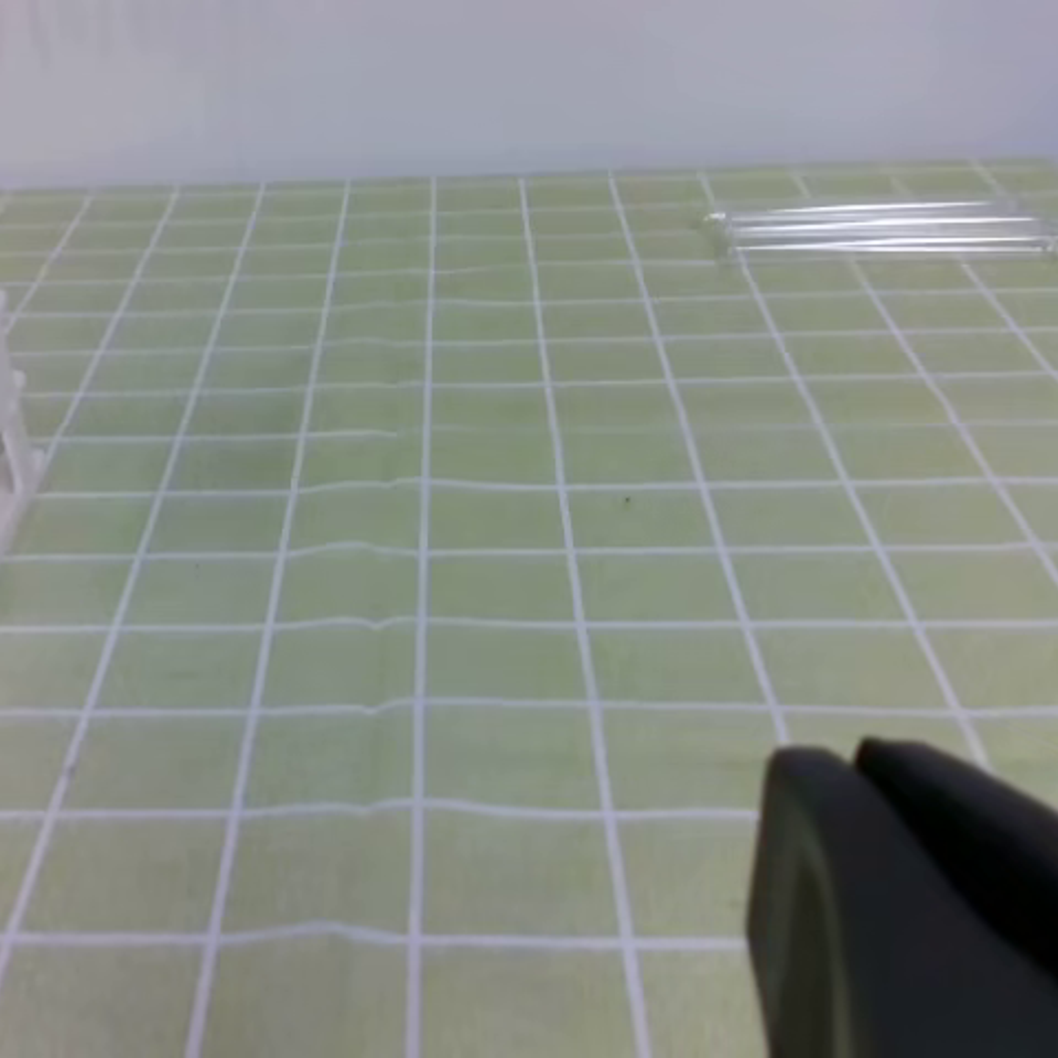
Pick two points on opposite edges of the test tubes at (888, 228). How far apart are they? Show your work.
Physical size ≈ 15.0 cm
Edge pixels: (719, 228), (1050, 228)
Size in pixels = 1050 - 719 = 331 px
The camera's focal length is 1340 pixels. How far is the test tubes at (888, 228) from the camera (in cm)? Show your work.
Depth = focal length · physical size / size in pixels = 1340 · 15.0 / 331 = 60.7 cm
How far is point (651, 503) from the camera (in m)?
0.446
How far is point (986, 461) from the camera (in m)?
0.456
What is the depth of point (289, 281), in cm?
62.3
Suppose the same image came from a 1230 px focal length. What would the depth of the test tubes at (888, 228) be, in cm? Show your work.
Depth = focal length · physical size / size in pixels = 1230 · 15.0 / 331 = 55.7 cm
